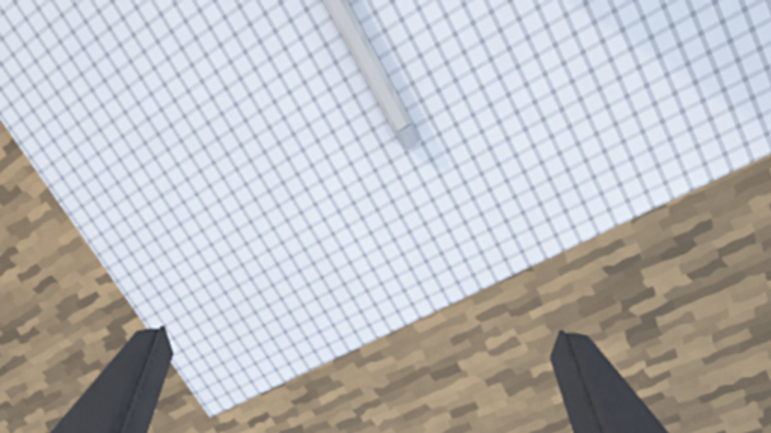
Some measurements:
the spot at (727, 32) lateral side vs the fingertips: right
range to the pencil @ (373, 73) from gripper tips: 209 millimeters
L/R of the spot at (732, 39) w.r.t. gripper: right
